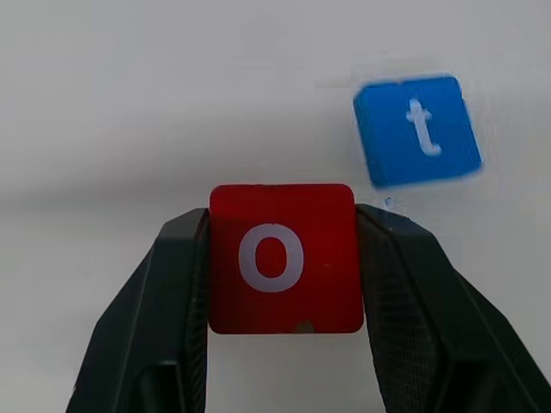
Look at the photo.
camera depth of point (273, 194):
9.4 cm
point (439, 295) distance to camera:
6.9 cm
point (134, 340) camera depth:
6.1 cm
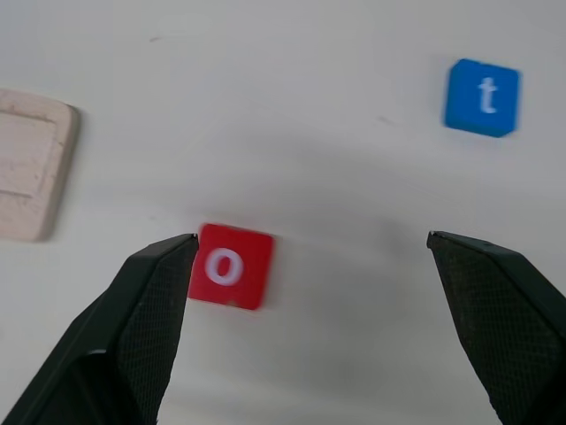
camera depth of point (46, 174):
16.1 cm
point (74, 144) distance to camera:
16.6 cm
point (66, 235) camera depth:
16.2 cm
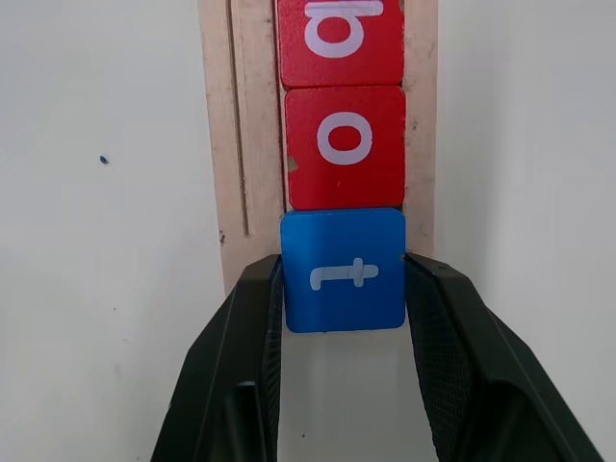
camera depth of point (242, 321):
6.9 cm
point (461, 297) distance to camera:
7.2 cm
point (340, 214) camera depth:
9.0 cm
